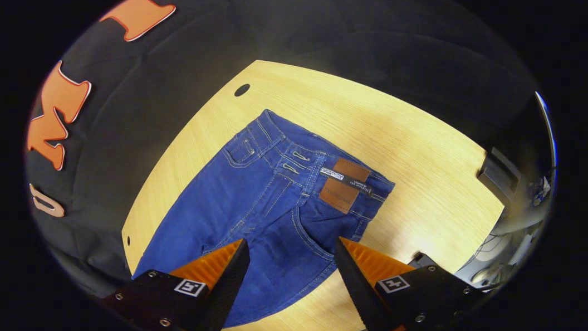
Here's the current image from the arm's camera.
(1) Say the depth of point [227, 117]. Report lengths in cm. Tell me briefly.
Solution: Close to 43.3 centimeters.
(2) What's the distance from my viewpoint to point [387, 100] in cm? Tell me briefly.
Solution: 26.1 centimeters or so.
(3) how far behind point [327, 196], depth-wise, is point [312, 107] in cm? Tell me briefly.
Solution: 11.6 centimeters behind.
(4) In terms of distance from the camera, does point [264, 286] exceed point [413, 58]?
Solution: No
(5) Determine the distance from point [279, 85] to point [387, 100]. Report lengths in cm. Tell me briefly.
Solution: About 26.2 centimeters apart.
